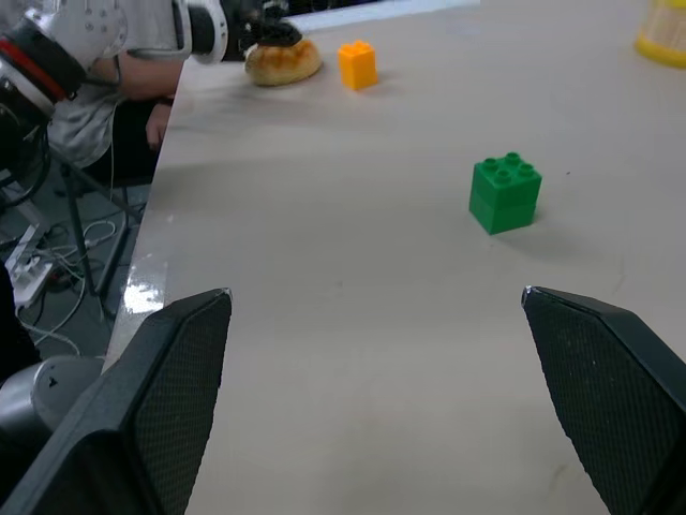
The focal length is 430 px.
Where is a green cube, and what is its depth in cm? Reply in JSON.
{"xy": [505, 191], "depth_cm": 25.3}
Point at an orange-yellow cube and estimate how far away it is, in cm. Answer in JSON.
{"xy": [358, 63], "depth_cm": 45.7}
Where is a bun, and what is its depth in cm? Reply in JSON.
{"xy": [284, 63], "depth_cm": 50.0}
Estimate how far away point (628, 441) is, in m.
0.066
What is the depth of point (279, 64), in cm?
49.9
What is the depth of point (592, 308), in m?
0.078
